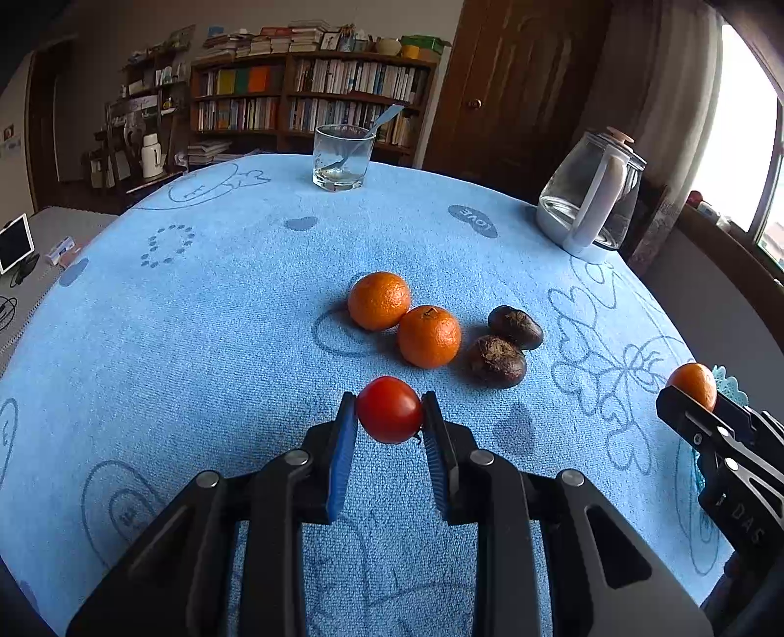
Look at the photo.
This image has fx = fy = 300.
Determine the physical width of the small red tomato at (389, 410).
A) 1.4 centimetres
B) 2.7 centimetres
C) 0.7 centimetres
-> B
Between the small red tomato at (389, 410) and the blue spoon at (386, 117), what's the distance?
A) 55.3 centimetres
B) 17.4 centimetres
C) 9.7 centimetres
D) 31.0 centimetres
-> D
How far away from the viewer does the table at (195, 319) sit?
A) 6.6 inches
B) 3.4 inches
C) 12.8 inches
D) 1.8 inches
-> A
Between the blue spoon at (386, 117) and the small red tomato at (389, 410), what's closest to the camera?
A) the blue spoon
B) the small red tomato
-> B
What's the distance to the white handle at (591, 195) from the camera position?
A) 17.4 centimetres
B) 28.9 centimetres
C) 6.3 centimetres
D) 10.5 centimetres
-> B
